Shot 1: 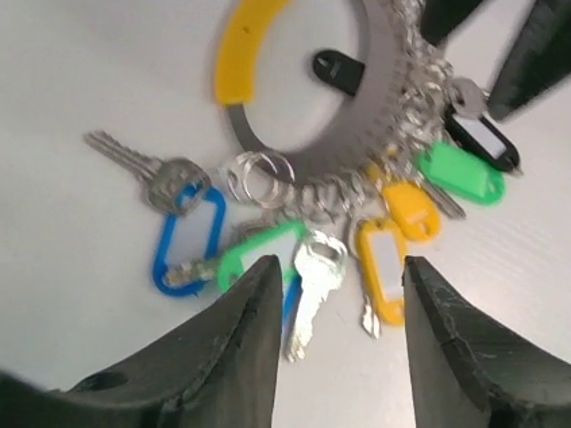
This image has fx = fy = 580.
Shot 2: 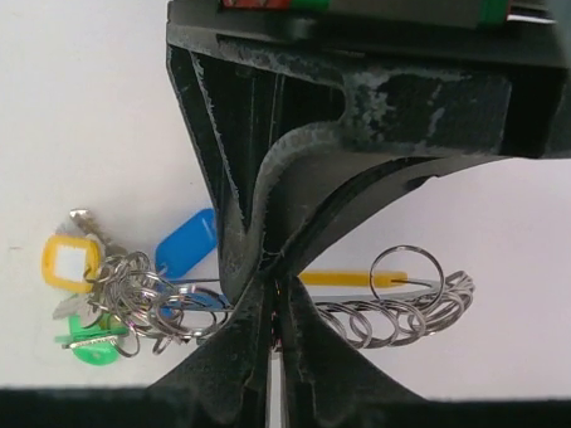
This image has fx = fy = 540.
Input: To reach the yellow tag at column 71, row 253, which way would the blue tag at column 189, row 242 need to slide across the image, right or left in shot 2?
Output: left
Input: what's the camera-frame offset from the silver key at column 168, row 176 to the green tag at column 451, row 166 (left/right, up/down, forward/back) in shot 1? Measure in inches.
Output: 4.9 inches right, 0.3 inches up, 1.7 inches forward
